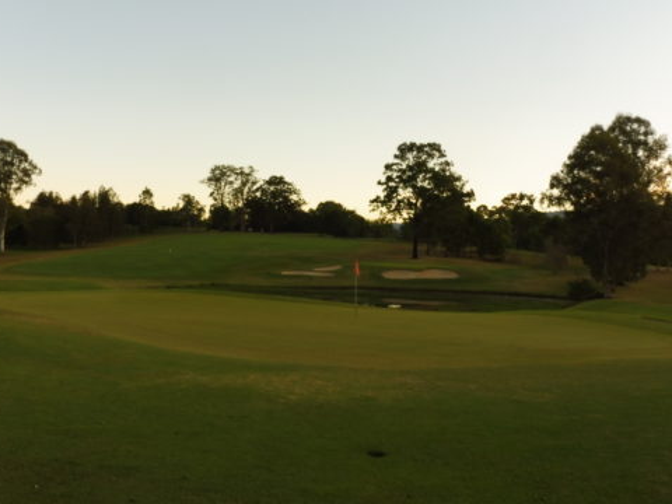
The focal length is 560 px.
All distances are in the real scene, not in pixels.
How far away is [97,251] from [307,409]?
7405 centimetres

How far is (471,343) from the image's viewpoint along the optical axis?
59.1 ft

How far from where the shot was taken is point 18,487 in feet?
16.9

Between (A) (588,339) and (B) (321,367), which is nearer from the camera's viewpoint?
(B) (321,367)

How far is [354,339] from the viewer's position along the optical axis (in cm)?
1840

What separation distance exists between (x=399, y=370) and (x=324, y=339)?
18.8 feet

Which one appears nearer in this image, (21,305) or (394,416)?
(394,416)

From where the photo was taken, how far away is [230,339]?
1752cm

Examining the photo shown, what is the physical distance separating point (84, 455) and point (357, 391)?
16.5 ft

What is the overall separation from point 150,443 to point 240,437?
1.06 meters

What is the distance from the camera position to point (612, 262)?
48.0 metres

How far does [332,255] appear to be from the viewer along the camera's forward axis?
234 feet

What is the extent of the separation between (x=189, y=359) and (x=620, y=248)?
44139 millimetres

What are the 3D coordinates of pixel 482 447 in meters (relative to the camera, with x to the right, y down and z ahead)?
(1.80, 2.41, 6.86)

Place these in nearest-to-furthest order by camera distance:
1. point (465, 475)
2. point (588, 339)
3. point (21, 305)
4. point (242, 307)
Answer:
point (465, 475), point (588, 339), point (21, 305), point (242, 307)

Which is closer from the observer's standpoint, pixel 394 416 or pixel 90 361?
pixel 394 416

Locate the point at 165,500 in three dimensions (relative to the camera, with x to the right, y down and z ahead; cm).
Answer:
(-153, 224, 502)

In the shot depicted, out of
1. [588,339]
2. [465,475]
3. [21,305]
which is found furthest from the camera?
[21,305]

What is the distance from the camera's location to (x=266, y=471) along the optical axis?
5.80 metres

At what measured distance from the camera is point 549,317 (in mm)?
28706

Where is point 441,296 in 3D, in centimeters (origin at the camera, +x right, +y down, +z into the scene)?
(926, 388, 4879)

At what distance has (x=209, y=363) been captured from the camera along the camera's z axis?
12420mm

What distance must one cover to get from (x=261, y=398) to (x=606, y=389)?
658 centimetres
